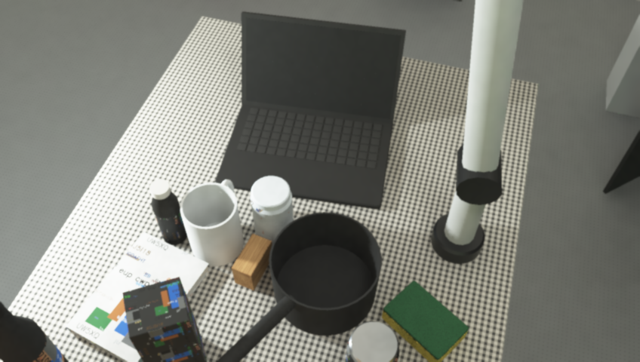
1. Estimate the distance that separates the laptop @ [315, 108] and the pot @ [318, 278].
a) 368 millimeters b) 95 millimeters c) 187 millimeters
a)
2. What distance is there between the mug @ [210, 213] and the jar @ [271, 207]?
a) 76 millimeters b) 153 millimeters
b)
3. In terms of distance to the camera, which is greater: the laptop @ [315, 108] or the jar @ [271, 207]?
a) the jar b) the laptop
b)
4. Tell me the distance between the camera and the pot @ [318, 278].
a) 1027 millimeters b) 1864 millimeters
a)
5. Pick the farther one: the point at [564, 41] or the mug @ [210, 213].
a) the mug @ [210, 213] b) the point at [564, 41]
b)
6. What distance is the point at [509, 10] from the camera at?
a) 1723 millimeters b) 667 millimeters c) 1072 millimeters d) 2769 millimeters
b)
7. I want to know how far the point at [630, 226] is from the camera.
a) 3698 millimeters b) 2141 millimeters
b)
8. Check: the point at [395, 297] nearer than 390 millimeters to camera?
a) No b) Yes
a)
